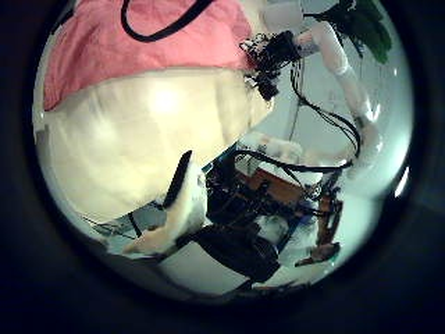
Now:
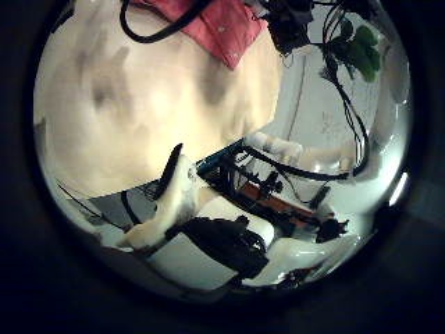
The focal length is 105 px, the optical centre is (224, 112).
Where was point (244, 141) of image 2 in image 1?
[239, 144]
